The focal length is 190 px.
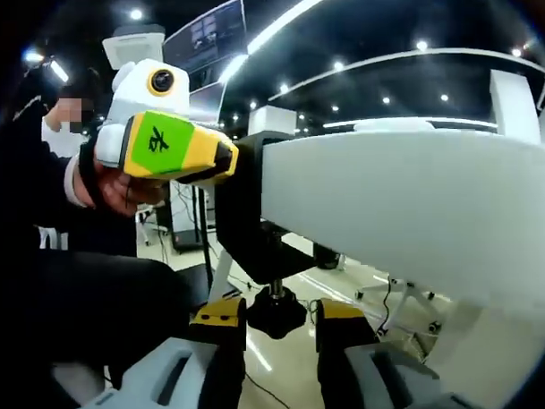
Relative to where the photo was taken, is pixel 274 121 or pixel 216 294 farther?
pixel 274 121

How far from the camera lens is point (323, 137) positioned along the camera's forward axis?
0.039 meters

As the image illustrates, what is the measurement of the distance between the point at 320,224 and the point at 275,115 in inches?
214.96

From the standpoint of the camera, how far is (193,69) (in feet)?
2.381

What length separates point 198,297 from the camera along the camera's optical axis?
0.883 metres

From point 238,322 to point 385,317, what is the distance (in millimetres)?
1077

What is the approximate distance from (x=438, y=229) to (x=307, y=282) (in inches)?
51.54

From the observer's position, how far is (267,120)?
15.812 feet

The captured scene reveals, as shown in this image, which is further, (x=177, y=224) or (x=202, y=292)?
(x=177, y=224)

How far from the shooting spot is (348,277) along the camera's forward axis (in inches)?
48.35

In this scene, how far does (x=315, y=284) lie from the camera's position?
3.852 ft

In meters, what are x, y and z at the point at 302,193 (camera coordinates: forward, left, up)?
(0.046, -0.007, 0.003)

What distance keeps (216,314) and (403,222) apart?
0.088 metres

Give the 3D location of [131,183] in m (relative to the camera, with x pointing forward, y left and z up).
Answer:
(0.123, 0.116, 0.018)

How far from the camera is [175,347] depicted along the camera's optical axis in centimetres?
4.9

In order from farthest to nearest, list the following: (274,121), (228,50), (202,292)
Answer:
(274,121)
(202,292)
(228,50)

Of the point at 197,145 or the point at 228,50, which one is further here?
the point at 228,50

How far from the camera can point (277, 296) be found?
0.325 ft

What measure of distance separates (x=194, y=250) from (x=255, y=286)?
84.1cm

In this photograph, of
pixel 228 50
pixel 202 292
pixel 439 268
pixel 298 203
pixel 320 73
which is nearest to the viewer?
pixel 439 268

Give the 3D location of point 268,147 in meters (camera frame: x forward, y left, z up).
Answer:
(0.057, 0.001, 0.018)

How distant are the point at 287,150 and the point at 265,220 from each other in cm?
2.6

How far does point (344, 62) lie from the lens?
2.467 meters
